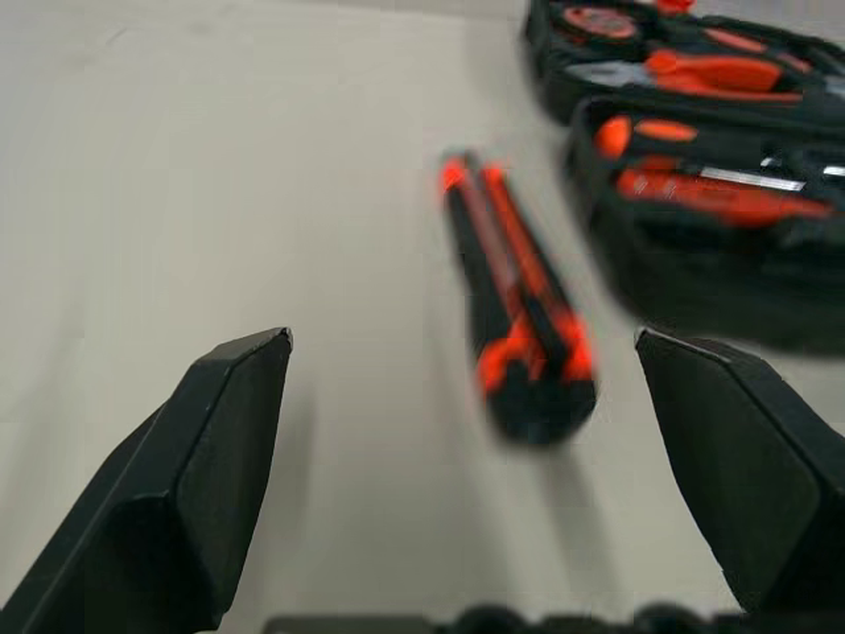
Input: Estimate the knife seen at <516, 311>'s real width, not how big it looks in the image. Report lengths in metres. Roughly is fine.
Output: 0.03
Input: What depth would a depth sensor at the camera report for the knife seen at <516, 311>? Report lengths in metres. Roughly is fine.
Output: 0.17
